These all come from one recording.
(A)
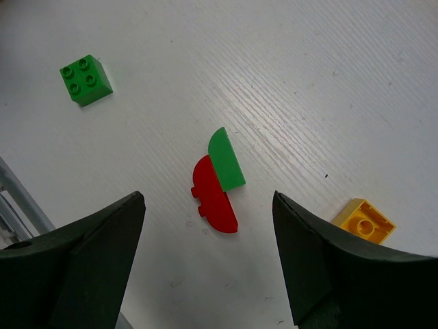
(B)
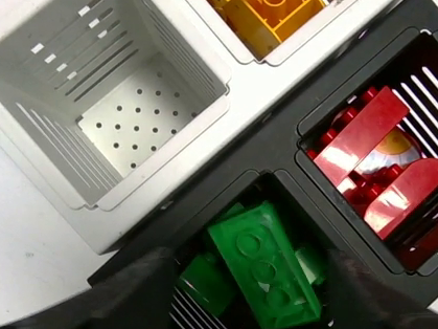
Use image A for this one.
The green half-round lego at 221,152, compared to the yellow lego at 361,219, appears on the left side in the image.
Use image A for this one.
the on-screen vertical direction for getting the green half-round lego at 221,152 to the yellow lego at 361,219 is down
